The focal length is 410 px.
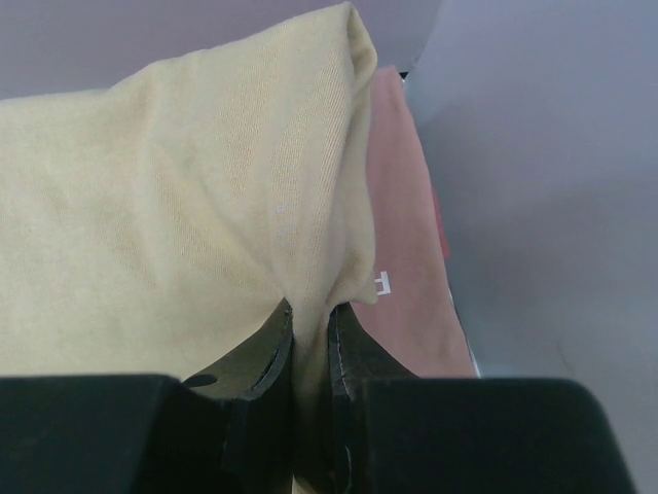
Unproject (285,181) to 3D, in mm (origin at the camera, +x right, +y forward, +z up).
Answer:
(-14, 127, 21)

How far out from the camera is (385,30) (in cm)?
29.5

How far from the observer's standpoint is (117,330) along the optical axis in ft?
0.566

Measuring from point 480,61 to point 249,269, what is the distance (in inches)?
7.82

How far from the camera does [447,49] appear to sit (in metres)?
0.282

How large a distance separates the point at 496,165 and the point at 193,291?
20.1cm

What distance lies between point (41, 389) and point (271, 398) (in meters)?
0.035

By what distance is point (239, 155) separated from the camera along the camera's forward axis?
157 millimetres

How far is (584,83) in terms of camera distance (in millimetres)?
184

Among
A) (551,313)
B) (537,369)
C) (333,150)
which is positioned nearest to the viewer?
(333,150)

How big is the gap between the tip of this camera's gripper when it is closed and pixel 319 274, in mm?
38

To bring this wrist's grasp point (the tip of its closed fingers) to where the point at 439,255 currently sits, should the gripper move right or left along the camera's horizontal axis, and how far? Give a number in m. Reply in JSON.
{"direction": "right", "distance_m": 0.068}

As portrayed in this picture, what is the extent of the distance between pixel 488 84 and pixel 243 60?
15.9 cm

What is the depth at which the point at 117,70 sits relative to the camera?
28.4 centimetres

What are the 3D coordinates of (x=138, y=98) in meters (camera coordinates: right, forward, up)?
(-0.086, 0.180, 0.068)

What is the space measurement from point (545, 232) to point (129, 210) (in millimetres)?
217

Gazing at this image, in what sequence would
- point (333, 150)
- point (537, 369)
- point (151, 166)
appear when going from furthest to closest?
1. point (537, 369)
2. point (151, 166)
3. point (333, 150)

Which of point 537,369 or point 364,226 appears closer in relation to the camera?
point 364,226

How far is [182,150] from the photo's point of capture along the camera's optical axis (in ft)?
0.553

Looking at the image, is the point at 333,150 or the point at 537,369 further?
the point at 537,369

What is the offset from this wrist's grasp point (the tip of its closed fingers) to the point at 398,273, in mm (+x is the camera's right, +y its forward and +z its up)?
(43, 81, 6)

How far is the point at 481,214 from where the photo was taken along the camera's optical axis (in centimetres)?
28.7

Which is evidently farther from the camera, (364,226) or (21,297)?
(21,297)

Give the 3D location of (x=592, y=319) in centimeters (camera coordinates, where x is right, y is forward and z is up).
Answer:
(13.6, 20.9, -3.6)

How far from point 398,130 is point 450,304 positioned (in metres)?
0.104

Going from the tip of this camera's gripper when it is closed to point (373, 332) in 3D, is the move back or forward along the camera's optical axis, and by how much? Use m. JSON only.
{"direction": "forward", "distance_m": 0.073}

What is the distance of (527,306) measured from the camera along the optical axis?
25.9cm
